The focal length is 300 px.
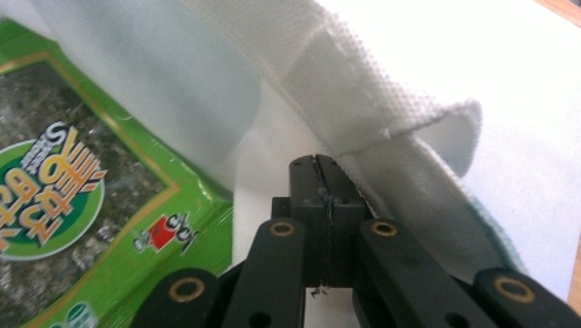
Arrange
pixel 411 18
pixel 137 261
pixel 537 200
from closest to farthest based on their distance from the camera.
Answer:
pixel 137 261 → pixel 537 200 → pixel 411 18

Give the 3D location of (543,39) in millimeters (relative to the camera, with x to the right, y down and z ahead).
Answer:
(191, -95, 227)

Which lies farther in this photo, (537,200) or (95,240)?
(537,200)

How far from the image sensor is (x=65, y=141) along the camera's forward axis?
0.13 m

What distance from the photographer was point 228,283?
6.3 cm

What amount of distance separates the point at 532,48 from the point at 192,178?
0.843 feet

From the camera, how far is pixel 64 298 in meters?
0.11

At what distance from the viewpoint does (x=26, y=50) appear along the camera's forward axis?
136 millimetres

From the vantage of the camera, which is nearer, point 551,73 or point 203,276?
point 203,276

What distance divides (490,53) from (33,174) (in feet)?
0.92

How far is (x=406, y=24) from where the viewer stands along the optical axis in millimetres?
206

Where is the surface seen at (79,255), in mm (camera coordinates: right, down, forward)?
(-84, 37, 118)

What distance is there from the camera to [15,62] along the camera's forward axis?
13.3 centimetres

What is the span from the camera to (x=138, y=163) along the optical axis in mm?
132

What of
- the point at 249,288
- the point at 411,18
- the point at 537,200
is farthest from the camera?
the point at 411,18

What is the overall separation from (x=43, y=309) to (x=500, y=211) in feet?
0.75

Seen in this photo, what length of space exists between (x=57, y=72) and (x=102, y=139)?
4.0 cm

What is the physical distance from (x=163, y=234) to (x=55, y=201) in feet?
0.15

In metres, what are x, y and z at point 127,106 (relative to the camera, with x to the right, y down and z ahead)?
(-0.073, -0.026, 0.133)

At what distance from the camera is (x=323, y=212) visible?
0.08 m

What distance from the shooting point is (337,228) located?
0.08m

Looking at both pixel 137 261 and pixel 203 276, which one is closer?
pixel 203 276

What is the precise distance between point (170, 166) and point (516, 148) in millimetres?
210
